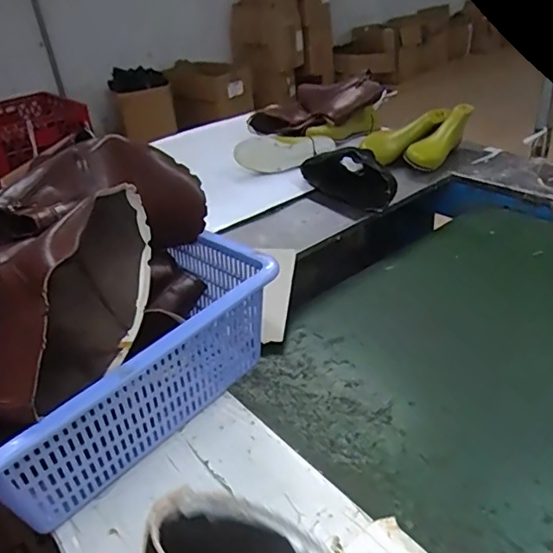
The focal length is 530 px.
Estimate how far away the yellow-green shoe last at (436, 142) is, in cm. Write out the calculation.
Edges: (407, 163), (473, 107)
Physical size ≈ 20.3 cm
Size in pixels = sqrt((473 - 407)^2 + (163 - 107)^2) = 87 px
Distance from the camera = focal length * physical size / size in pixels = 530 * 20.3 / 87 = 123.7 cm
